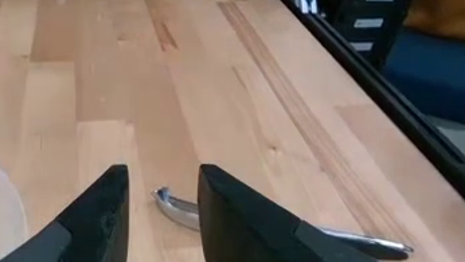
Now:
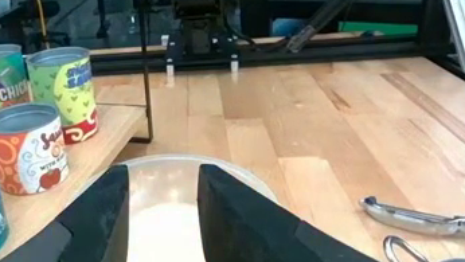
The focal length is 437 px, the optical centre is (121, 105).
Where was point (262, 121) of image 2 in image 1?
[73, 66]
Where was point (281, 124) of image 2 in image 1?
[95, 70]
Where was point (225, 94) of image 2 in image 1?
[40, 24]
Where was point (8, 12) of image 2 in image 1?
out of view
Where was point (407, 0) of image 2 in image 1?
out of view
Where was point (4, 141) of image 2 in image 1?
out of view
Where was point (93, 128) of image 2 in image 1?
out of view
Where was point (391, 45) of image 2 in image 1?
out of view
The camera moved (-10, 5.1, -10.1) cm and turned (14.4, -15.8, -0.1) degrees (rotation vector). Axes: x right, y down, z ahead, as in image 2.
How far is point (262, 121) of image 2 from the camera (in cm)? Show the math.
In image 1: (73, 66)
Lens distortion: small
With the camera's turn undone = (73, 66) rotated by (-14.4, 15.8, 0.1) degrees = (195, 177)
Parallax in x = 195 - 262 = -67 px
Pixels from centre = 195 - 121 = 74 px
Depth = (focal length * move right - pixels from centre * move ahead) / parallax = (437 * (-10) - 74 * (-10.1)) / (-67) = (-4370 - (-747.4)) / (-67) = -3622.6 / (-67) = 54.1 cm
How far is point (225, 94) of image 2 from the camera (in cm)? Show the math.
In image 1: (40, 24)
Lens distortion: small
With the camera's turn undone = (40, 24) rotated by (-14.4, 15.8, 0.1) degrees = (162, 136)
Parallax in x = 162 - 225 = -63 px
Pixels from centre = 162 - 121 = 41 px
Depth = (focal length * move right - pixels from centre * move ahead) / parallax = (437 * (-10) - 41 * (-10.1)) / (-63) = (-4370 - (-414.1)) / (-63) = -3955.9 / (-63) = 62.8 cm
